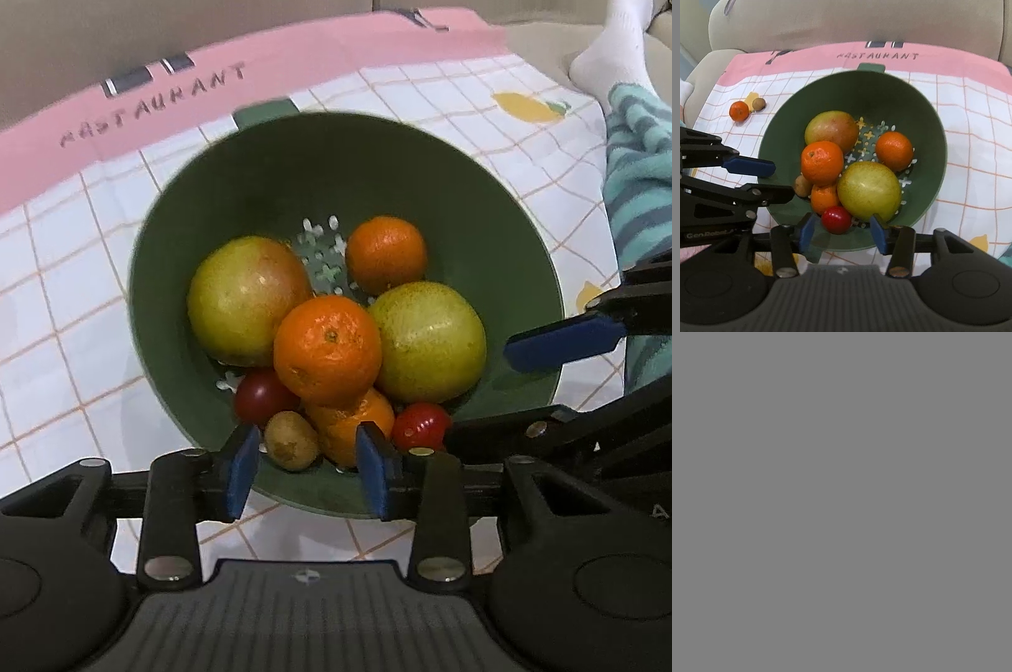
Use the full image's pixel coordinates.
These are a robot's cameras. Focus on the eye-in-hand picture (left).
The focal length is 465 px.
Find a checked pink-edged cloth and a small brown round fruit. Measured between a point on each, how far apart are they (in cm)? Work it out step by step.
Checked pink-edged cloth: pixel (12, 294), depth ≈ 25.7 cm
Small brown round fruit: pixel (291, 440), depth ≈ 20.3 cm
Offset in the image plane ≈ 19.7 cm
Depth offset = 25.7 - 20.3 = 5.4 cm
Distance = sqrt(offset in the image plane^2 + depth offset^2) = sqrt(19.7^2 + 5.4^2) = 20.4 cm
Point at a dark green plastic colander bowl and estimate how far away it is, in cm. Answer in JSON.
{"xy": [521, 256], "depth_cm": 21.9}
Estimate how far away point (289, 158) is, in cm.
23.8
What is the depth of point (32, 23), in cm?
28.6
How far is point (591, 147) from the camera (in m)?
0.34
